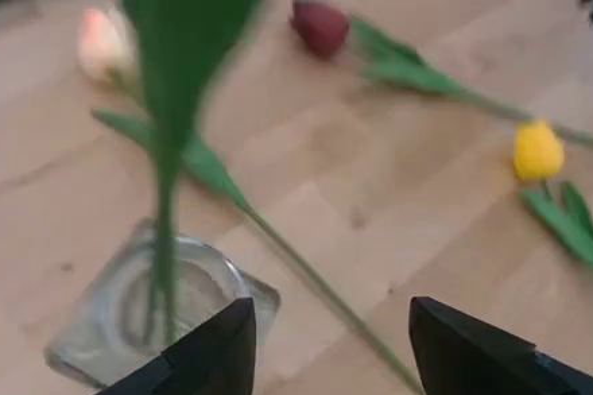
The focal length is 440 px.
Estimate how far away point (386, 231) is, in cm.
30.8
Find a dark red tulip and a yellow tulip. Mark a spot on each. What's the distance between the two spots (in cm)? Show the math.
Dark red tulip: at (321, 22), depth ≈ 31.2 cm
Yellow tulip: at (539, 157), depth ≈ 33.2 cm
Offset across the image ≈ 19.2 cm
Depth offset = 33.2 − 31.2 = 2.0 cm
Distance = √(offset across the image² + depth offset²) = √(19.2² + 2.0²) = 19.3 cm
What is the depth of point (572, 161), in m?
0.383
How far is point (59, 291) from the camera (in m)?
0.239
